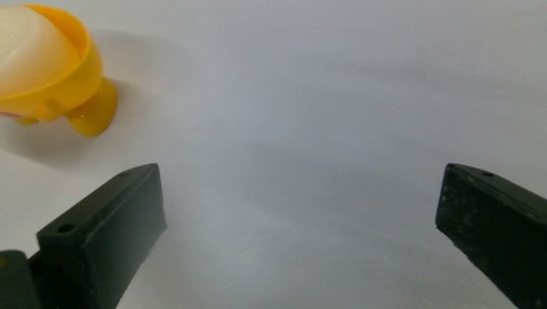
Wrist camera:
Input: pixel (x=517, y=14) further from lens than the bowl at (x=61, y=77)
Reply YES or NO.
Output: YES
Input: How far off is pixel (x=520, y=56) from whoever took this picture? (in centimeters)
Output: 17.5 cm
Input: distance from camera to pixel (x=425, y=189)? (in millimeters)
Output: 152 mm
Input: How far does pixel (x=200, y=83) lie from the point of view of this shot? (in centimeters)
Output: 20.8 cm
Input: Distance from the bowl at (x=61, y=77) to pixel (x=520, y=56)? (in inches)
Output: 10.9 in
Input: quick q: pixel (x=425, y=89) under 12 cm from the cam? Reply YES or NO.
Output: NO
